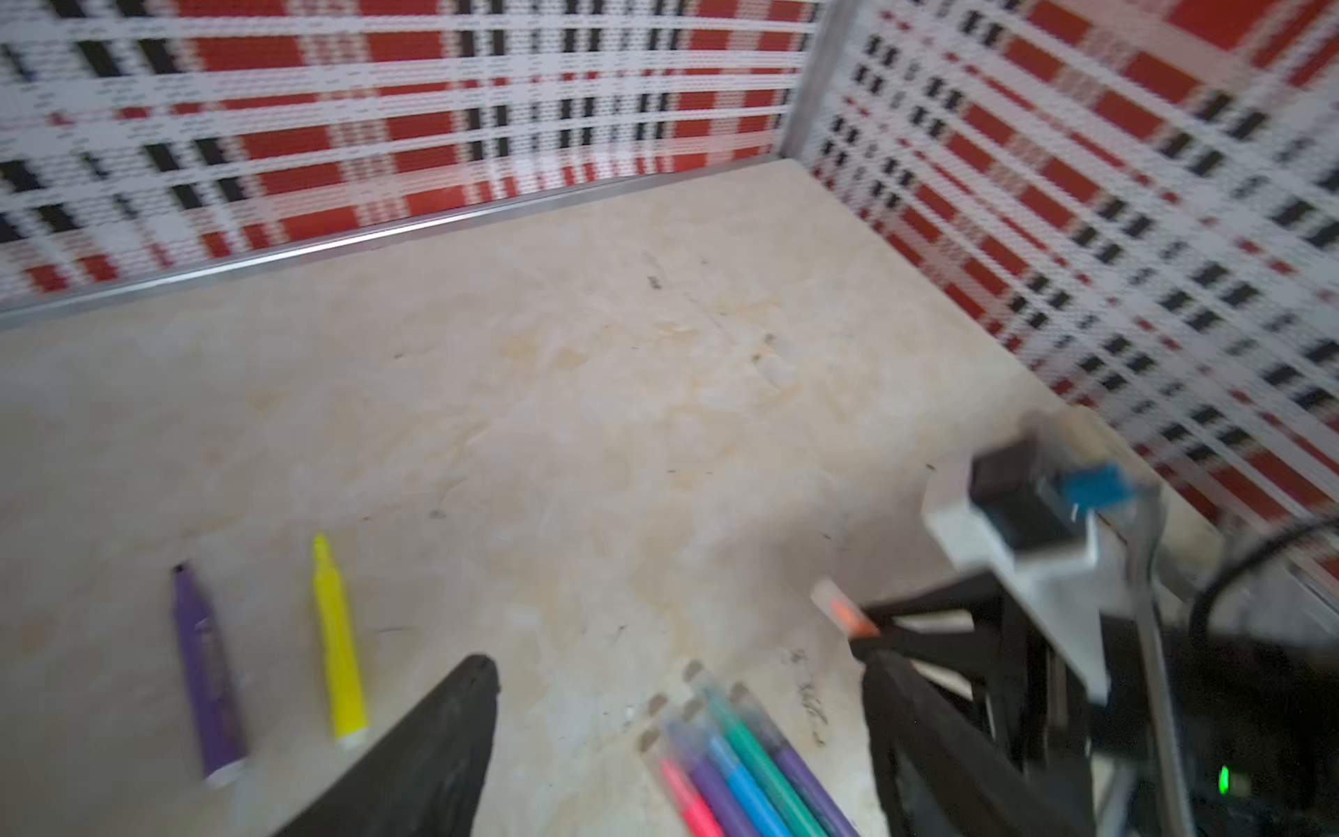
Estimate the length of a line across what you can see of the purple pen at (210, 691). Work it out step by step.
Real size ≈ 12.0 cm
Edge pixels: (185, 564), (229, 781)
Size in the image = √((229 - 185)² + (781 - 564)²) = 221 px
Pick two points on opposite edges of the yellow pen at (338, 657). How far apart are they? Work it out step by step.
Real size ≈ 12.2 cm
Edge pixels: (318, 534), (353, 746)
Size in the image = √((353 - 318)² + (746 - 534)²) = 215 px
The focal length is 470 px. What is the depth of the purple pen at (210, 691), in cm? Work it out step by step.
Depth = focal length × real size / size in the image = 470 × 12.0 / 221 = 25.5 cm
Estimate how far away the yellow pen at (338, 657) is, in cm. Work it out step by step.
Depth = focal length × real size / size in the image = 470 × 12.2 / 215 = 26.7 cm
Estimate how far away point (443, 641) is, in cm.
29.8
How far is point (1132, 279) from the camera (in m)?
0.536
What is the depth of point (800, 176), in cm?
73.9
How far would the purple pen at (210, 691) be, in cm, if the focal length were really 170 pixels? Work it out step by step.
Depth = focal length × real size / size in the image = 170 × 12.0 / 221 = 9.2 cm
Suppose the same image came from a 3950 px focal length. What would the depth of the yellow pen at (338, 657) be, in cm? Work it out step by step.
Depth = focal length × real size / size in the image = 3950 × 12.2 / 215 = 224.1 cm
